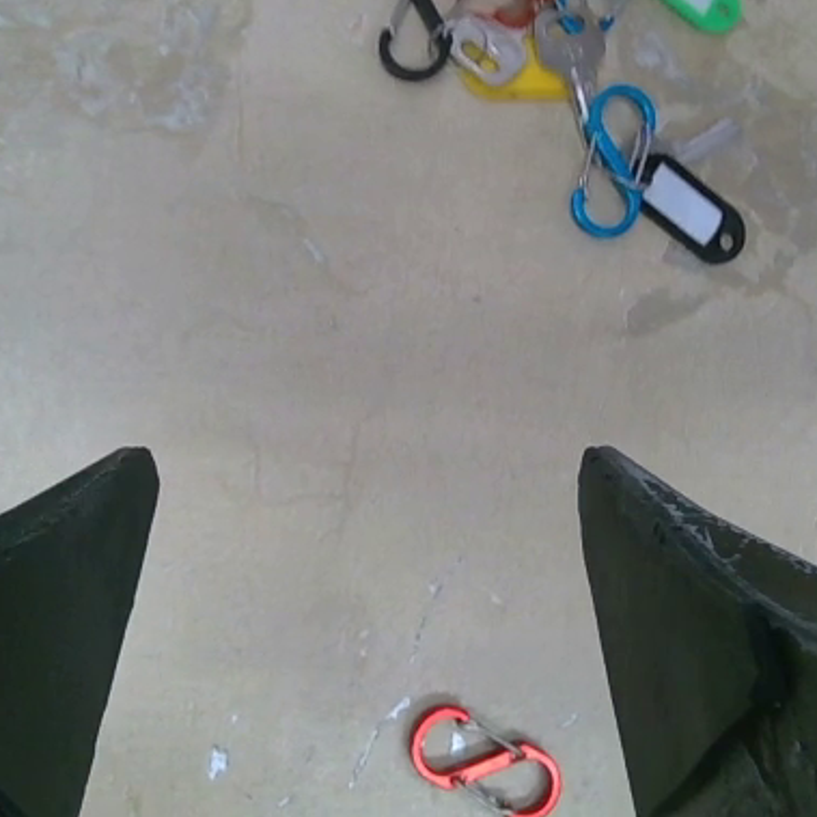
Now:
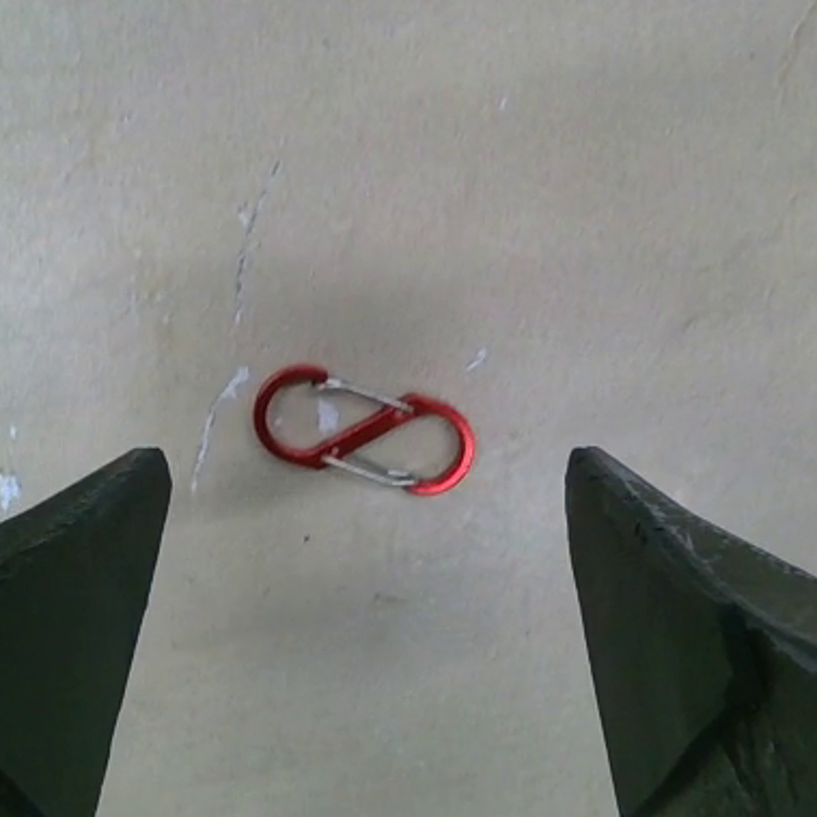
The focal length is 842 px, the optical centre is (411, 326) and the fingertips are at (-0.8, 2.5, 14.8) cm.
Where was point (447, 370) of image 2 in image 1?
[548, 725]
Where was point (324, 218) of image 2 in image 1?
[486, 597]
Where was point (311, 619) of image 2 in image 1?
out of view
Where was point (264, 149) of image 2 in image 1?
[456, 542]
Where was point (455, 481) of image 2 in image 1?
[541, 816]
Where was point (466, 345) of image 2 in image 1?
[564, 708]
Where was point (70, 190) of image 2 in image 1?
[320, 548]
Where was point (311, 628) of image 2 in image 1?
out of view
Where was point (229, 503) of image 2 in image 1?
[376, 801]
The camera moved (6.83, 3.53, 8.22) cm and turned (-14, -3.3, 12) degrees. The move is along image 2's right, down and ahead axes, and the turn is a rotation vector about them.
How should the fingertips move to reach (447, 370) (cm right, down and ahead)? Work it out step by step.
Match in image 1: (548, 725)
Lens distortion: small
With the camera's turn undone = (548, 725) rotated by (14, 3.3, -12) degrees = (641, 461)
Parallax in x = 641 - 447 = 194 px
Pixels from centre = 641 - 411 = 230 px
Depth = (focal length * move right - pixels from centre * move ahead) / parallax = (842 * 6.83 - 230 * 8.22) / 194 = (5750.86 - 1890.6) / 194 = 3860.26 / 194 = 19.9 cm
Right of the camera = (x - centre x) * depth / focal length = (447 - 411) * 19.9 / 842 = 0.9 cm
Down from the camera = (y - centre y) * depth / focal length = (370 - 326) * 19.9 / 842 = 1.0 cm
From the fingertips = (right, down, depth) - fingertips = (0.9, 1.0, 19.9) - (-0.8, 2.5, 14.8) = (1.7, -1.5, 5.1) cm
If I closed now, would that point be between the fingertips? no
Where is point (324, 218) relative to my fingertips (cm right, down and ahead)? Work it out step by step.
Match in image 1: (486, 597)
Lens distortion: small
With the camera's turn undone = (486, 597) rotated by (14, 3.3, -12) degrees = (563, 360)
Parallax in x = 563 - 324 = 239 px
Pixels from centre = 563 - 411 = 152 px
Depth = (focal length * move right - pixels from centre * move ahead) / parallax = (842 * 6.83 - 152 * 8.22) / 239 = (5750.86 - 1249.44) / 239 = 4501.42 / 239 = 18.8 cm
Right of the camera = (x - centre x) * depth / focal length = (324 - 411) * 18.8 / 842 = -1.9 cm
Down from the camera = (y - centre y) * depth / focal length = (218 - 326) * 18.8 / 842 = -2.4 cm
From the fingertips = (right, down, depth) - fingertips = (-1.9, -2.4, 18.8) - (-0.8, 2.5, 14.8) = (-1.1, -4.9, 4.0) cm
If I closed now, would that point be between the fingertips? no
